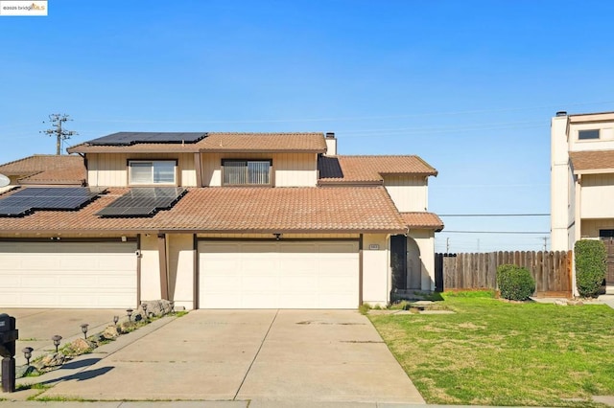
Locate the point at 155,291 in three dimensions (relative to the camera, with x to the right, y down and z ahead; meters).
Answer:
(-4.94, 2.87, 16.25)

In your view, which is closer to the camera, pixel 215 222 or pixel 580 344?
pixel 580 344

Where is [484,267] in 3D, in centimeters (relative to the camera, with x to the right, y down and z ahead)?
(785, 281, 2192)

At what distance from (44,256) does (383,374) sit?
13142 millimetres

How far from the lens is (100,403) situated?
6699mm

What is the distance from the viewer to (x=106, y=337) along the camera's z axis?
438 inches

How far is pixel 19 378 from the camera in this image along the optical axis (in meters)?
7.91

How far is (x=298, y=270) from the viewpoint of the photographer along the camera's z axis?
1648 centimetres

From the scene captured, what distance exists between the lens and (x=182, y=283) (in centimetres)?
1627

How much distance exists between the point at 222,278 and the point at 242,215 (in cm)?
223

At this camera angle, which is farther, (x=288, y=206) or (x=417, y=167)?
(x=417, y=167)

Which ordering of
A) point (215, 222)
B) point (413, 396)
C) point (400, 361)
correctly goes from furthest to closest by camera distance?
point (215, 222) → point (400, 361) → point (413, 396)

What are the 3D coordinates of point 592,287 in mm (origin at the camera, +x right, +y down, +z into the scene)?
(11157, 3281, 19422)

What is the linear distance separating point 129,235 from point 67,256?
7.57ft

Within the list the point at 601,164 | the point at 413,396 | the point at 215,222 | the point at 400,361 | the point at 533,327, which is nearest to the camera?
the point at 413,396

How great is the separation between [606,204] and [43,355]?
21317 mm

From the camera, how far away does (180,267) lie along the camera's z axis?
53.5 ft

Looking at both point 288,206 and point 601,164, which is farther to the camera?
point 601,164

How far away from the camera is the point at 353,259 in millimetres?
16391

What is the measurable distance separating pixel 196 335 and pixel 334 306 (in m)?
5.81

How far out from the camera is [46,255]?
54.4 feet

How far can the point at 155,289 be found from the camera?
640 inches

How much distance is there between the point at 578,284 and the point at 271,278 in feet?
40.7
